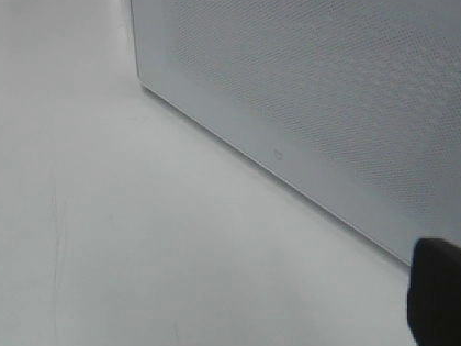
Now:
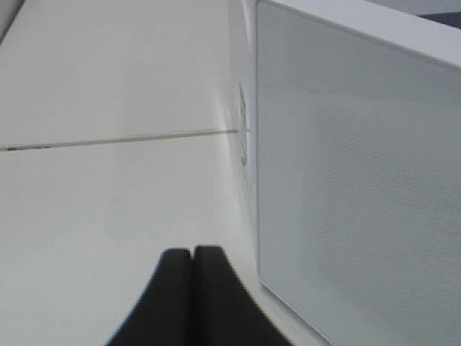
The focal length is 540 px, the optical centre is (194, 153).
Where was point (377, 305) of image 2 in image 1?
[218, 76]
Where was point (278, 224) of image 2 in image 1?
[148, 27]
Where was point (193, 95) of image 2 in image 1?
out of view
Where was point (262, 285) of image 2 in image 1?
[144, 87]
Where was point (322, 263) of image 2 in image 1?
[181, 52]
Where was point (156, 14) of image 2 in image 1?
out of view
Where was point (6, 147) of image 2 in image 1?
out of view
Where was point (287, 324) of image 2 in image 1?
[161, 113]
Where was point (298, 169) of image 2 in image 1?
out of view
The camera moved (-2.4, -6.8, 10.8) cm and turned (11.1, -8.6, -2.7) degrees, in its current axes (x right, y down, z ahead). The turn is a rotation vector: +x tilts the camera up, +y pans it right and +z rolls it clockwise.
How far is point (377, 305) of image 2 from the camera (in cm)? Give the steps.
Same point in image 1: (218, 76)
Lens distortion: small
Without the rotation = (218, 76) rotated by (-11.1, 8.6, 2.7) degrees = (301, 184)
Parallax in y = 184 - 305 = -121 px
Pixels from centre = 184 - 153 = 31 px
Depth = (focal length × move down - pixels from centre × move ahead) / parallax = (540 × (-6.8) - 31 × 10.8) / (-121) = (-3672 - 334.8) / (-121) = -4006.8 / (-121) = 33.1 cm
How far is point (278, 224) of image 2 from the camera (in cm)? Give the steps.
Same point in image 1: (148, 27)
Lens distortion: small
Without the rotation = (148, 27) rotated by (-11.1, 8.6, 2.7) degrees = (233, 134)
Parallax in y = 134 - 224 = -90 px
Pixels from centre = 134 - 153 = -19 px
Depth = (focal length × move down - pixels from centre × move ahead) / parallax = (540 × (-6.8) - (-19) × 10.8) / (-90) = (-3672 - (-205.2)) / (-90) = -3466.8 / (-90) = 38.5 cm
